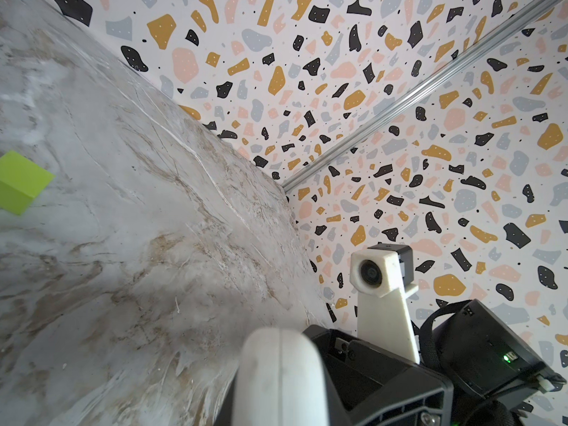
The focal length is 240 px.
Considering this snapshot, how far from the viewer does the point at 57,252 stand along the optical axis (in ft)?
0.655

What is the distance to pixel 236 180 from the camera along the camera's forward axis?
56.6 cm

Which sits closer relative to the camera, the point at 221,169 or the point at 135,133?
the point at 135,133

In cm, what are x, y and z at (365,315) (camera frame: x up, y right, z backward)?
(-8.1, 6.8, -20.1)

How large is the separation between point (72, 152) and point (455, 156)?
0.837m

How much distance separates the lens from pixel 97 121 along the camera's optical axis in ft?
1.002

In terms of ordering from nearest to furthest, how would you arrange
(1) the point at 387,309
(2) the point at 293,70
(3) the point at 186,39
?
(1) the point at 387,309
(3) the point at 186,39
(2) the point at 293,70

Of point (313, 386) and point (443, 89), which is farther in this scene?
point (443, 89)

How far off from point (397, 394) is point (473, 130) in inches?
30.80

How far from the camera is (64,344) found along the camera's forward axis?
173 millimetres

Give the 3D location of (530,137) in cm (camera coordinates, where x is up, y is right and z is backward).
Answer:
(17.6, 62.1, -63.1)

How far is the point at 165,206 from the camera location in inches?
13.10

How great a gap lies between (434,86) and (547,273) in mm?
534

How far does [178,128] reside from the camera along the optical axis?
1.506 ft

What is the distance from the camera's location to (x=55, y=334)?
0.566 ft

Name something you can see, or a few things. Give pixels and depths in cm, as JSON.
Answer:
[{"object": "green cube", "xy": [11, 182], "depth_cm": 17.3}]

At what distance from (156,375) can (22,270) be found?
13.5 centimetres

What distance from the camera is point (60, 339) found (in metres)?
0.173
